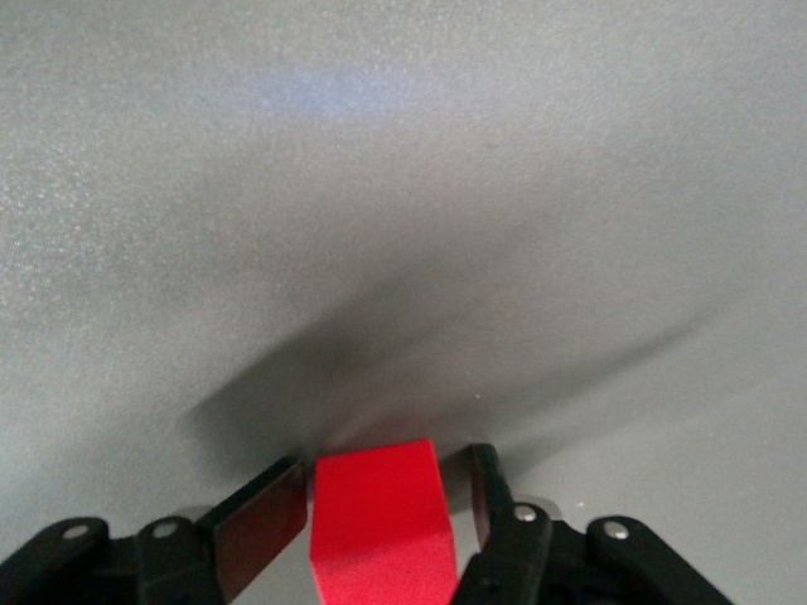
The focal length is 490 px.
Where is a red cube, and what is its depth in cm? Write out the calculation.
Pixel: (381, 530)
Edge pixels: (311, 534), (450, 520)
Apparent size = sqrt((450 - 311)^2 + (534 - 520)^2) = 140 px
Real size: about 3.5 cm
Distance = focal length * real size / apparent size = 490 * 3.5 / 140 = 12.2 cm
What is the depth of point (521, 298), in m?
0.13
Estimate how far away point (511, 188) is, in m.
0.12
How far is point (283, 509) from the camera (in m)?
0.14
